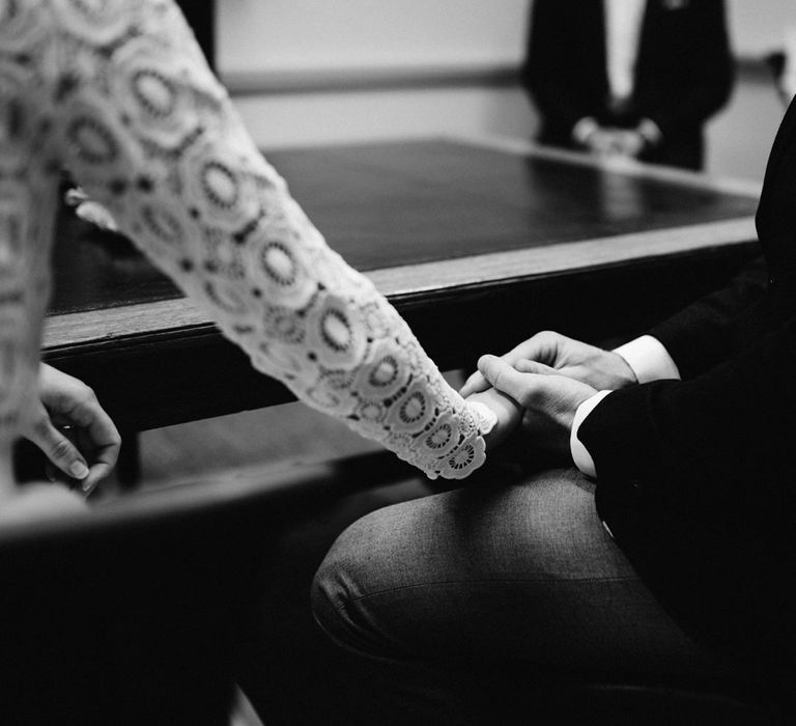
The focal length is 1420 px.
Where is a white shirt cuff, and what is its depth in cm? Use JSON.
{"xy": [576, 443], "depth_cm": 144.8}
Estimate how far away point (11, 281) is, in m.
1.026
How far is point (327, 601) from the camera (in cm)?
148.2
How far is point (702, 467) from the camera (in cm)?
131.5
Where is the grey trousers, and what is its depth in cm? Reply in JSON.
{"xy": [489, 599], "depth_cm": 140.6}
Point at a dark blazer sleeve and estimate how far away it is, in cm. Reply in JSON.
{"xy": [717, 323], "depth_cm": 162.8}
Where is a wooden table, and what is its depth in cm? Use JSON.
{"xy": [423, 259], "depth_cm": 166.4}
